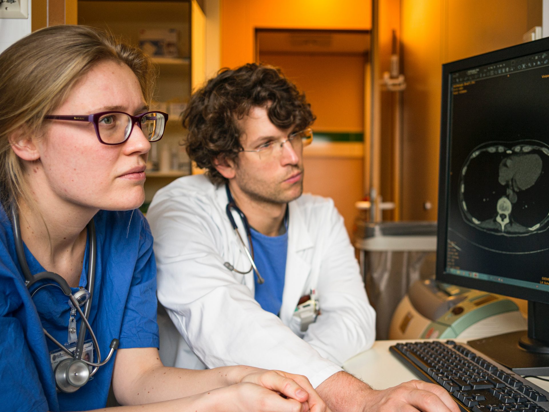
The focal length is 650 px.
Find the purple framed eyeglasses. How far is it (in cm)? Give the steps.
Position in the image: (121, 124)
Edge pixels: (45, 117), (165, 125)
Span in pixels = √((165 - 45)² + (125 - 117)²) = 120 px
Physical span ≈ 17.5 cm
Distance from the camera = focal length · physical span / span in pixels = 650 · 17.5 / 120 = 94.8 cm
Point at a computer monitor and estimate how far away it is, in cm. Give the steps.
Position in the image: (521, 194)
Edge pixels: (512, 48), (532, 373)
Span in pixels = √((532 - 512)² + (373 - 48)²) = 326 px
Physical span ≈ 54.1 cm
Distance from the camera = focal length · physical span / span in pixels = 650 · 54.1 / 326 = 107.9 cm
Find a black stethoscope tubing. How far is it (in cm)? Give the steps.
Position in the image: (67, 293)
Edge pixels: (15, 210), (102, 365)
Span in pixels = √((102 - 15)² + (365 - 210)²) = 178 px
Physical span ≈ 25.2 cm
Distance from the camera = focal length · physical span / span in pixels = 650 · 25.2 / 178 = 92.0 cm
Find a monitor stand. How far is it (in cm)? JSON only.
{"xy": [546, 346], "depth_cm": 108.9}
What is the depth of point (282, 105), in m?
1.47
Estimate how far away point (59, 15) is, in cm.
127.3
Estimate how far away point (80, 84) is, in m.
0.91
